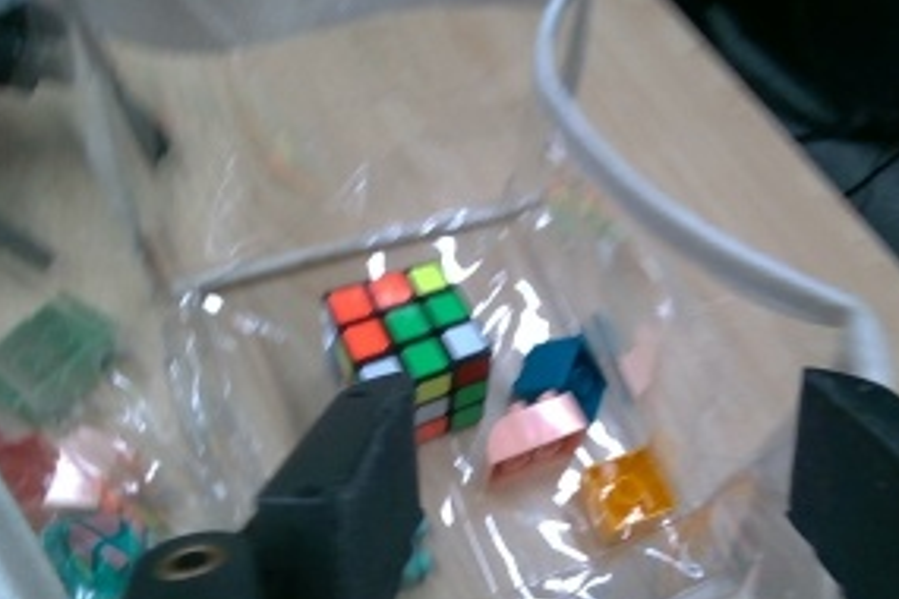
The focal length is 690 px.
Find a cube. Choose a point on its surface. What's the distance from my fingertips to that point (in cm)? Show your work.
Where the fingertips would meet: pixel (602, 421), depth ~ 11.2 cm
Cube: pixel (402, 329), depth ~ 28.1 cm
Ahead = object depth - fingertip depth = 28.1 - 11.2 = 16.9 cm
Right of the fingertips ~ -6.8 cm
Down from the fingertips ~ -2.5 cm
Straight-line distance = sqrt(ahead**2 + right**2 + down**2) = sqrt(16.9**2 + (-6.8)**2 + (-2.5)**2) = 18.4 cm
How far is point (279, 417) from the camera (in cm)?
31.3
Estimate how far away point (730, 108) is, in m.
0.506
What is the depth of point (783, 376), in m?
0.381
